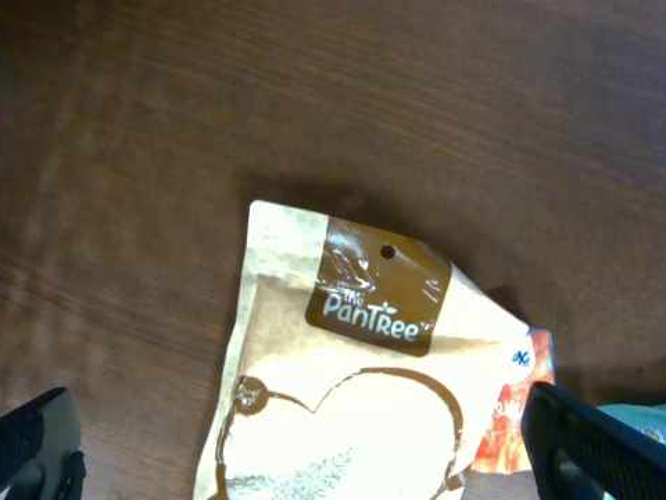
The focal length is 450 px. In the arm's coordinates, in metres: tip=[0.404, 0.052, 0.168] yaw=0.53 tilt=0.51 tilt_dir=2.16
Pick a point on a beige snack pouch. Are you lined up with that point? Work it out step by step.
Beige snack pouch: pixel (372, 345)
Spot straight below the gripper: (311, 326)
Offset right in the image ≈ 0.033 m
Offset up in the image ≈ -0.009 m
Image right, in the arm's axes = (cos(yaw), sin(yaw)) = (cos(0.53), sin(0.53)) = (0.863, 0.506)
Image up, in the arm's axes = (-sin(yaw), cos(yaw)) = (-0.506, 0.863)
Move = offset right * image right + offset up * image up = 0.033 * (0.863, 0.506) + (-0.009) * (-0.506, 0.863) = (0.033, 0.009) m
Goal = tip + move = (0.404, 0.052) + (0.033, 0.009) = (0.437, 0.061) m
Length of the move = sqrt(0.033^2 + 0.009^2) = 0.034 m
Lined up (within 0.02 m)? 0.034 >= 0.02, so no
